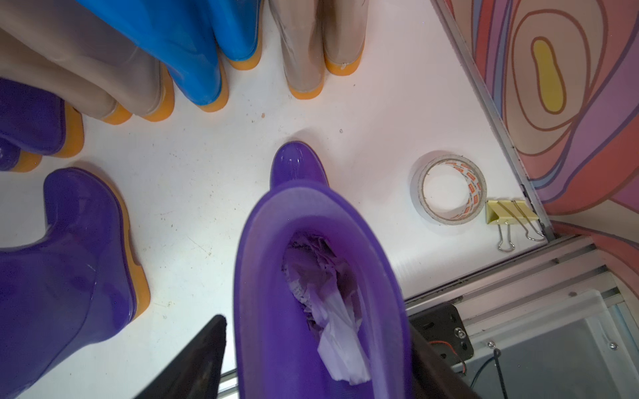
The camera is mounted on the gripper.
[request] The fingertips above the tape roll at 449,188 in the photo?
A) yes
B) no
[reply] B
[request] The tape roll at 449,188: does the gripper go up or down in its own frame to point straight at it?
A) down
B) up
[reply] A
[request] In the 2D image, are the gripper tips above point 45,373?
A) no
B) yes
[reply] B
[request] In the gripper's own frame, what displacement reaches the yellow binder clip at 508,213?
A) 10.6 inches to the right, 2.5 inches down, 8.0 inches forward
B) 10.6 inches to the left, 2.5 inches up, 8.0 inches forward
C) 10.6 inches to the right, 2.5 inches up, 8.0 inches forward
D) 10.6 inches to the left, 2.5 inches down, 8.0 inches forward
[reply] A
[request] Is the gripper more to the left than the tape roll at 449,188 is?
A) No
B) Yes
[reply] B
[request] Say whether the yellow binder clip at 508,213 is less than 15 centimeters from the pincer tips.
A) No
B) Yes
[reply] A
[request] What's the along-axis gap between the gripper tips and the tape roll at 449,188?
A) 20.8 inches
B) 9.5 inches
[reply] B
